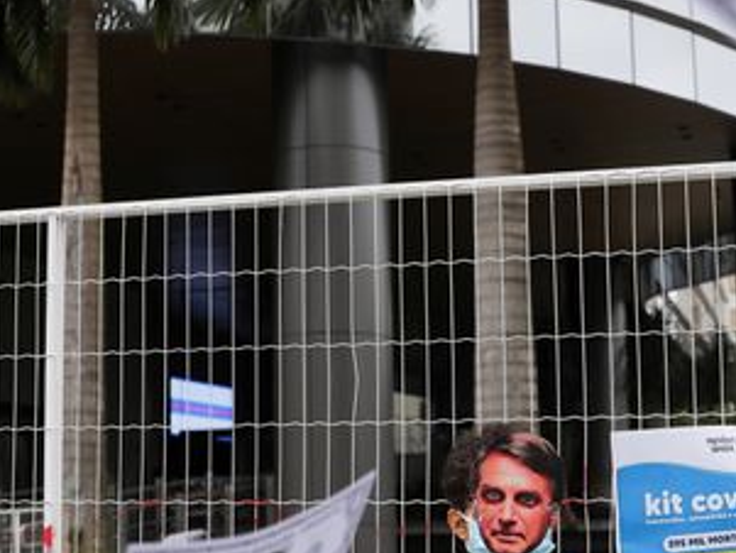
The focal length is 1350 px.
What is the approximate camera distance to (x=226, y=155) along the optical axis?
921 inches

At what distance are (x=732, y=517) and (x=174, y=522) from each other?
2.75 m

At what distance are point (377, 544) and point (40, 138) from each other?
1840cm

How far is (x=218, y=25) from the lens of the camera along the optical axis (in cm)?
1607

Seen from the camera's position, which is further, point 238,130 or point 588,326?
point 238,130

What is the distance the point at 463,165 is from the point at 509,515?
69.8 feet

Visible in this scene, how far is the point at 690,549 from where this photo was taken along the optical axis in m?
2.74

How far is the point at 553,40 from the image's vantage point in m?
17.4

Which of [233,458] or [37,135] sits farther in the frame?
[37,135]

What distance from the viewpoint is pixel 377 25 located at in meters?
16.4

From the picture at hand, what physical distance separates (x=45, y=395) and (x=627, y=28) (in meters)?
14.9

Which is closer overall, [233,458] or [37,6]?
[233,458]

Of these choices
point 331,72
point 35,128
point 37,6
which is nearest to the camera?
point 37,6

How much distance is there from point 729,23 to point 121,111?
19.8m

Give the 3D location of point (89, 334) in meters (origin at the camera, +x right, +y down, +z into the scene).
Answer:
(-2.05, 0.43, 10.08)

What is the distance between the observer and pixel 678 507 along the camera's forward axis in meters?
2.77

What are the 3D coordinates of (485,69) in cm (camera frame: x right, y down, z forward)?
(104, -181, 1200)

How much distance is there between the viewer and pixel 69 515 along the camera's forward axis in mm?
4481

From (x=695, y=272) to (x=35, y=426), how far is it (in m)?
2.39

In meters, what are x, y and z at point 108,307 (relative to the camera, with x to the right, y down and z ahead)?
(-2.36, 0.29, 12.46)

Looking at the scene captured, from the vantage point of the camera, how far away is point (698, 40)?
19.3 metres

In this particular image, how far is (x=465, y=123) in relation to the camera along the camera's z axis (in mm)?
21069

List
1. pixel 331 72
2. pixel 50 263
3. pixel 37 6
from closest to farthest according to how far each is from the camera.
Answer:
pixel 50 263 < pixel 37 6 < pixel 331 72
